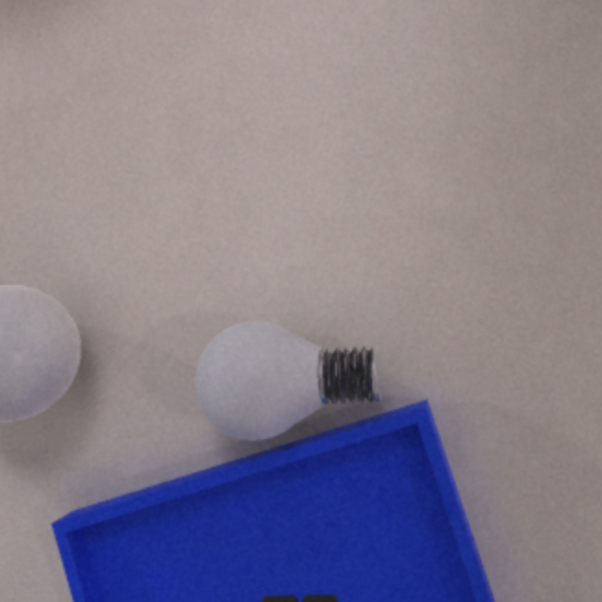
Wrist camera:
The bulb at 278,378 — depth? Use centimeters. 20.0 cm.
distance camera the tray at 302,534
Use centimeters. 23.0 cm.
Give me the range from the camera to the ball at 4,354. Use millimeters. 210 mm.
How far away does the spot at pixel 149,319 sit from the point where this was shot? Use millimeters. 243 mm.
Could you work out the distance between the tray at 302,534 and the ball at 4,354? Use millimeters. 106 mm.
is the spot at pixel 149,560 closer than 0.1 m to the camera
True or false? False.
